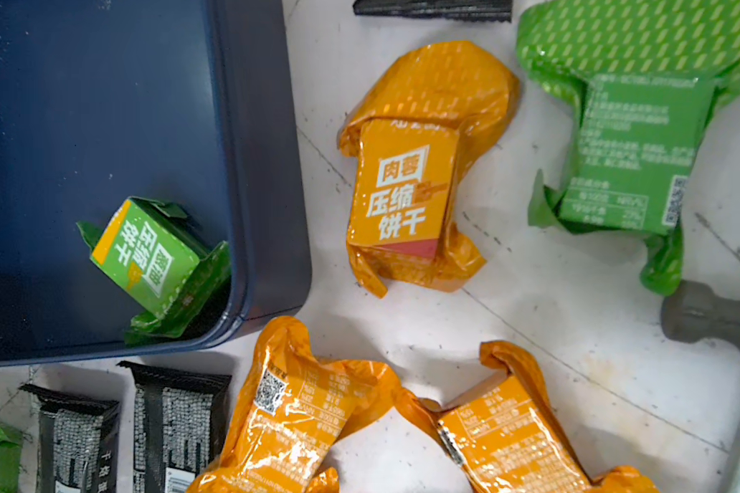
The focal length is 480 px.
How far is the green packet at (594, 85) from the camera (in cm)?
13.7
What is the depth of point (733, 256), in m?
0.15
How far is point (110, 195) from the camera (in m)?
0.23
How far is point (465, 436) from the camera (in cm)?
16.5
